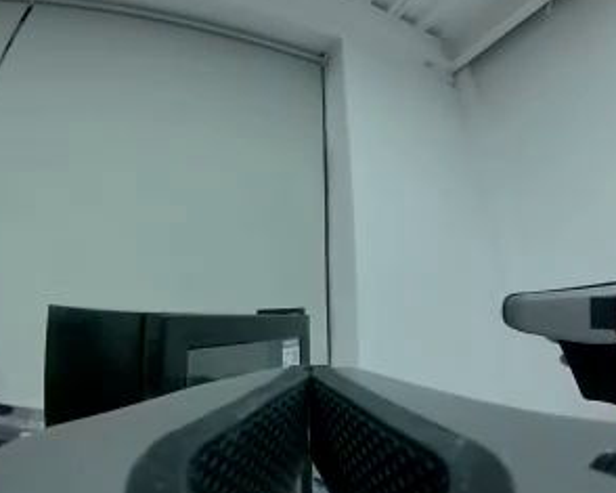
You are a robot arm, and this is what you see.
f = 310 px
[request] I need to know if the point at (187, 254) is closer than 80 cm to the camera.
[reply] No.
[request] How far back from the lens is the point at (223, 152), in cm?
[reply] 144.3
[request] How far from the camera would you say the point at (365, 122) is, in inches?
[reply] 62.3
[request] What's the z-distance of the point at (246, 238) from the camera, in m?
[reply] 1.427
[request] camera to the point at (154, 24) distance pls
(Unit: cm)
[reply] 137.2
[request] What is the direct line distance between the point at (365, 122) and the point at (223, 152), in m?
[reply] 0.764
